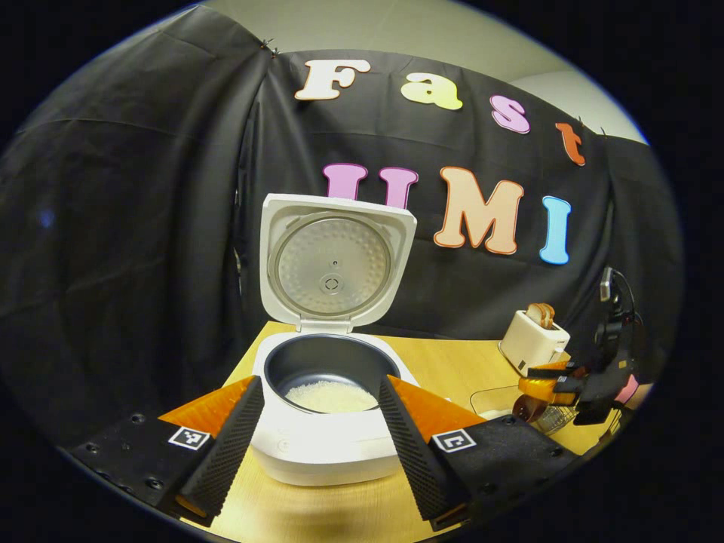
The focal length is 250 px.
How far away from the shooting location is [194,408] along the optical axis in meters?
0.08

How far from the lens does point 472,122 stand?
62.2cm

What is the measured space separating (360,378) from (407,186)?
61.2 cm

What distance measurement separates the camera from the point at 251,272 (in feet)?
2.37

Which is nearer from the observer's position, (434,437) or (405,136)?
(434,437)

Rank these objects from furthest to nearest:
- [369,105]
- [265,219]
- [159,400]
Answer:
[369,105] > [159,400] > [265,219]

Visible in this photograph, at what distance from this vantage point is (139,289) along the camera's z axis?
1.257ft

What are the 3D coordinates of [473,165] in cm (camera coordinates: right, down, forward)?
(37.6, -38.7, 66.0)

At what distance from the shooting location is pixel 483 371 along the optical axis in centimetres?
54.8

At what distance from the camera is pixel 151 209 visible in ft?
1.25

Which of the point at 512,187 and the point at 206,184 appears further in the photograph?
the point at 512,187

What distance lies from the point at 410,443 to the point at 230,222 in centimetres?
77.1

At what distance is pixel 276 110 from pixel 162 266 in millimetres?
690

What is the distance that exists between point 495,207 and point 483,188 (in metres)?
0.08

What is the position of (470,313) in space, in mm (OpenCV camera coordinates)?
(389, 164, 788)

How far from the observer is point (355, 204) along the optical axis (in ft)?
1.05

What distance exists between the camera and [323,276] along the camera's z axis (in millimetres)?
362

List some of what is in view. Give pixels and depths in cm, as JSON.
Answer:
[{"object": "rice cooker", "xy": [326, 422], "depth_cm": 17.9}]
